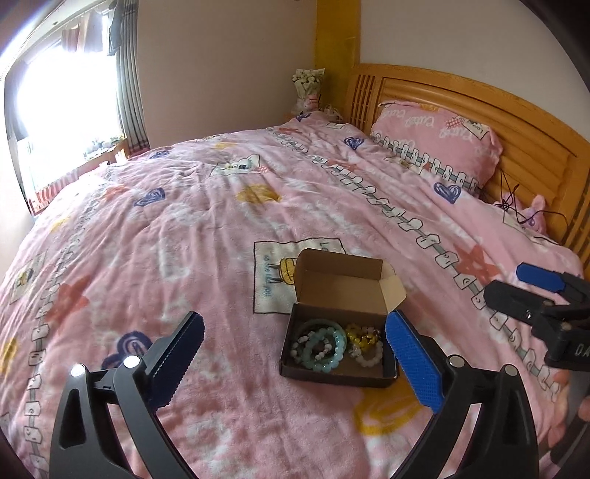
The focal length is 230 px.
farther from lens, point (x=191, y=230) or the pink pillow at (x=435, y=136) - The pink pillow at (x=435, y=136).
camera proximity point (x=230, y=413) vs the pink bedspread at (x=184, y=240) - Point (x=230, y=413).
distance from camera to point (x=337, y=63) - 126.5 centimetres.
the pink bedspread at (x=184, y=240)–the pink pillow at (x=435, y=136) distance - 100.1 centimetres.
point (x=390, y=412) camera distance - 22.2 centimetres.
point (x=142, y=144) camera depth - 175.3 centimetres.
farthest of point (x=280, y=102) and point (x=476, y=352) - Point (x=280, y=102).
